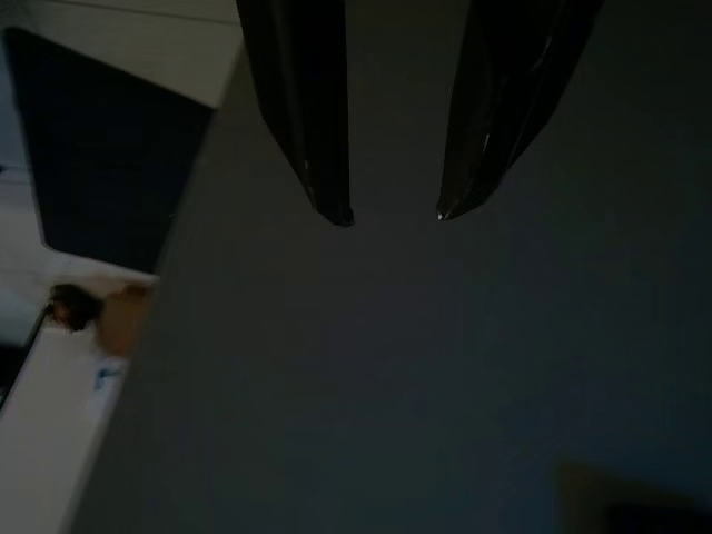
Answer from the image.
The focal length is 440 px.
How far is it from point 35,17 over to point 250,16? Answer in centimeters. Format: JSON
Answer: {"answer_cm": 113.7}
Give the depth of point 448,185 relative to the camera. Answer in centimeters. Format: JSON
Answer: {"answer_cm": 10.3}
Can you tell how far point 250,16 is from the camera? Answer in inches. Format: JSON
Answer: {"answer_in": 2.6}
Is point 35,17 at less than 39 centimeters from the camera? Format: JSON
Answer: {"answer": false}
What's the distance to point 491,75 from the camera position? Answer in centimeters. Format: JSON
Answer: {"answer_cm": 7.0}
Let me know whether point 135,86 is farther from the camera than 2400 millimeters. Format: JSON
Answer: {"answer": false}
